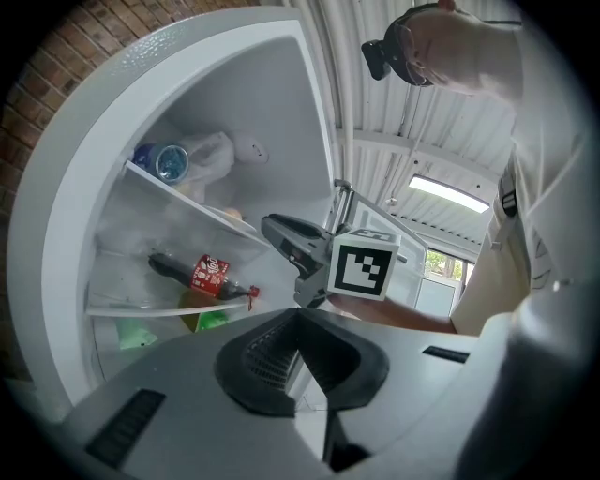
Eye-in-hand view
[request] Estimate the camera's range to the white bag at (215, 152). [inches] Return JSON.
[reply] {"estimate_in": 10.6}
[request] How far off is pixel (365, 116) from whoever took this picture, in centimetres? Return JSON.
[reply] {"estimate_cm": 121.8}
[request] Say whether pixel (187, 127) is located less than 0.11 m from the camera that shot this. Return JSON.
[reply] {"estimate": false}
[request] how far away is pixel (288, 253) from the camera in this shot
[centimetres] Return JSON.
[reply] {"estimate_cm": 18.9}
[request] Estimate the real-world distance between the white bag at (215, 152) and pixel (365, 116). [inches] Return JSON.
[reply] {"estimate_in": 71.1}
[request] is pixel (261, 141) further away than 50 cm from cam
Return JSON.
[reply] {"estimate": false}
